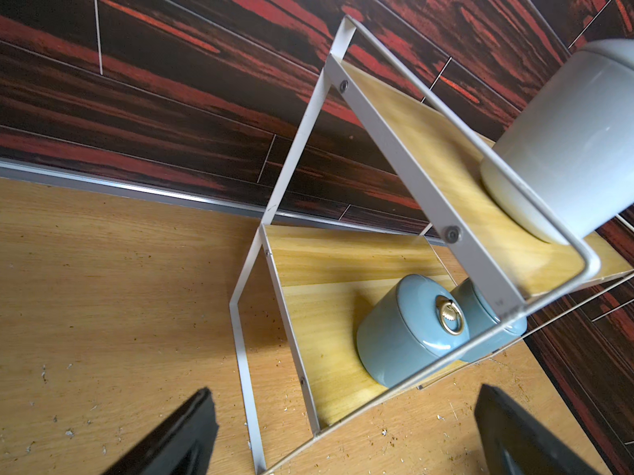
[request] Estimate the straight-line distance from the gripper tips to the gripped white canister located at (620, 120). Use centimeters. Reply in plain English.
[reply] I'd put it at 16.1 centimeters.
[request] Is the blue canister located at (412, 328) to the gripper's left or to its right? Reply in plain English.
[reply] Right, no doubt.
[request] Given the gripper's current pointing direction, how far ahead of the fingertips is the blue canister located at (412, 328) in centimeters? Reply in plain English.
[reply] 9.7 centimeters along the approach axis.
